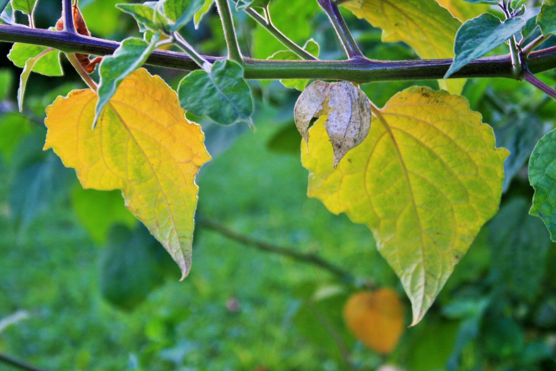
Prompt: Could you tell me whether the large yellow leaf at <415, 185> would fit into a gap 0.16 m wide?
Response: yep

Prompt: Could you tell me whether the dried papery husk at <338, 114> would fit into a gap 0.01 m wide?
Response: nope

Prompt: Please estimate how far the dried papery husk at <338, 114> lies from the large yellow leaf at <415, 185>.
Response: 0.066 m

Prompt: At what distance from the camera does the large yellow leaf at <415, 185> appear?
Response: 0.359 m

